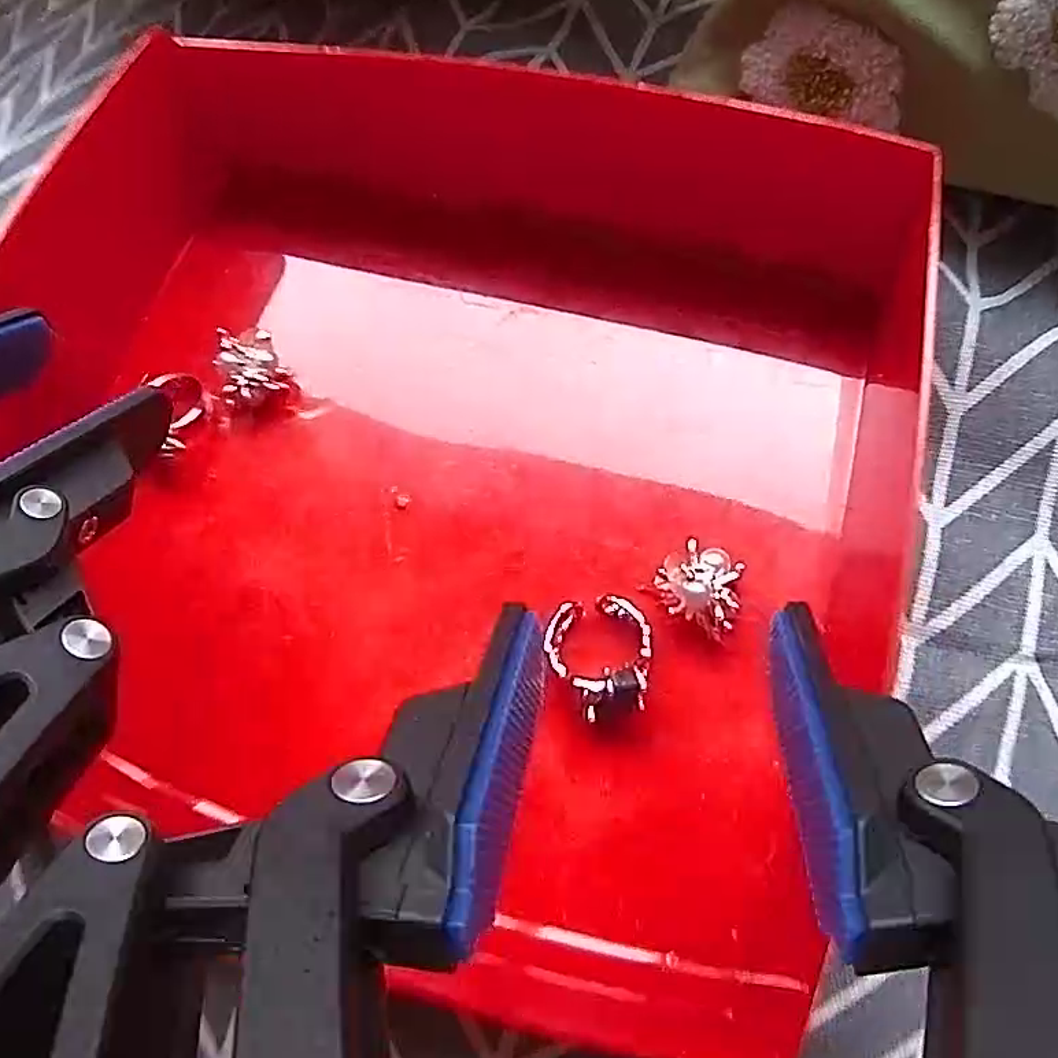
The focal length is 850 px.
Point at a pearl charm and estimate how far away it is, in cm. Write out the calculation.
Location: (698, 585)
Edge pixels: (663, 562), (741, 609)
Span in the image = sqrt((741 - 663)^2 + (609 - 562)^2) = 91 px
Real span: about 1.9 cm
Depth = focal length * real span / span in the image = 850 * 1.9 / 91 = 17.7 cm
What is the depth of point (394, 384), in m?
0.202
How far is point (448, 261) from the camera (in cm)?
21.7
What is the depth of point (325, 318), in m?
0.209
